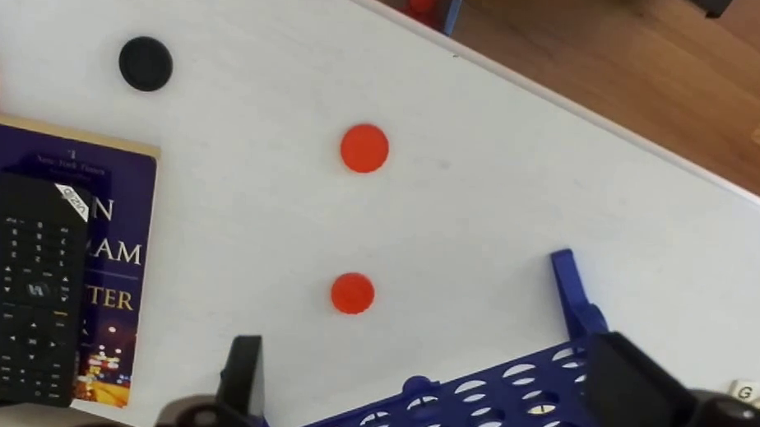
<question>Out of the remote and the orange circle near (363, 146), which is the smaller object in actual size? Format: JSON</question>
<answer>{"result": "orange circle"}</answer>
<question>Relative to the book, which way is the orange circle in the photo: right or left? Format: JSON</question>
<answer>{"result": "right"}</answer>
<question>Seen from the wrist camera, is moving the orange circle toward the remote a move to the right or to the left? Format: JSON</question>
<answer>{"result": "left"}</answer>
